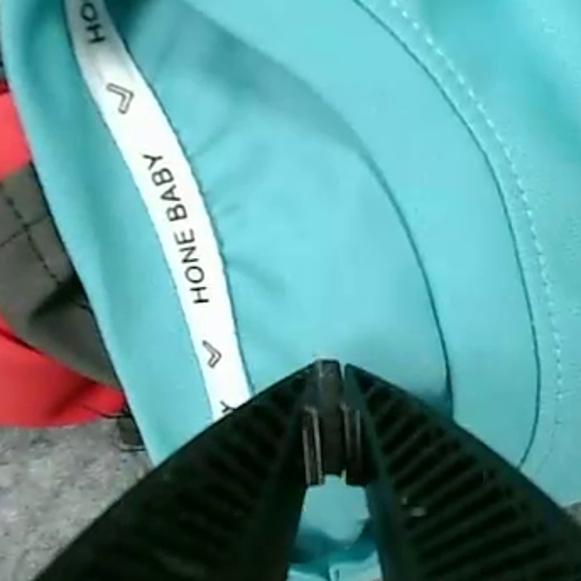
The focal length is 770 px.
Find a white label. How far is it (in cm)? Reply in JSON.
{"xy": [144, 134], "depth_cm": 15.8}
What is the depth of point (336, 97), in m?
0.15
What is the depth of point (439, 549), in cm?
8.8
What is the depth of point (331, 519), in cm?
17.0
